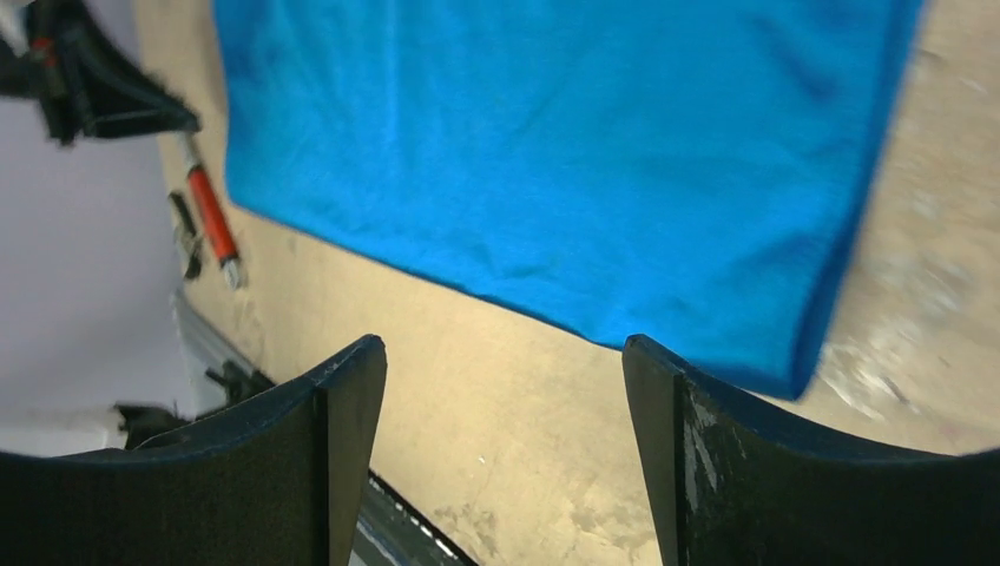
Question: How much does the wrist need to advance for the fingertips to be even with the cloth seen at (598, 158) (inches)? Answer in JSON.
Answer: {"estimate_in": 4.0}

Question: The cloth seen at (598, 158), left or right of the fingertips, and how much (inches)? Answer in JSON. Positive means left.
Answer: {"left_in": -1.6}

